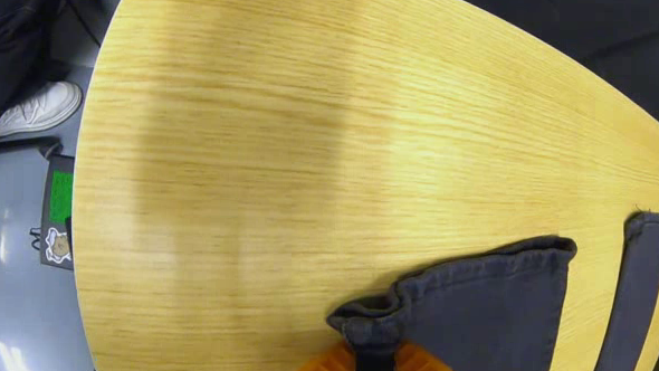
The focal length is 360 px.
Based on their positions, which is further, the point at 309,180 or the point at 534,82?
the point at 534,82

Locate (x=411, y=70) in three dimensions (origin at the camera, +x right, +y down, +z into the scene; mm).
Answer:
(37, -62, 158)

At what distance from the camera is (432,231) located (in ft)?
0.54

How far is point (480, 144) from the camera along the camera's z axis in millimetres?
176

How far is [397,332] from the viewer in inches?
5.53

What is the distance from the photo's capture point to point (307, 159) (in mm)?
140

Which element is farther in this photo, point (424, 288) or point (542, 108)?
point (542, 108)

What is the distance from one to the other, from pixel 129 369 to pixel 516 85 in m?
0.26

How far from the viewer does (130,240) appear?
0.11m

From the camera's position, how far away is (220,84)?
12.5cm

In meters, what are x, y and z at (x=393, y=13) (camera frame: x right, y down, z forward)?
(0.028, -0.095, 0.153)

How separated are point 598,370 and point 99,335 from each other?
1.464 ft

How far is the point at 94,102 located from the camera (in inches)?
4.13

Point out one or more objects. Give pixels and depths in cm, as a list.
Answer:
- table (292, 158): 13.7 cm
- jeans (487, 326): 17.0 cm

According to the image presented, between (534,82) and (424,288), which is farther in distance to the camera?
(534,82)

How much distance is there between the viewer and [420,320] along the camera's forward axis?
0.505 feet

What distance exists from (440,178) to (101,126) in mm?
148

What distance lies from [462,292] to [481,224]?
1.69 inches
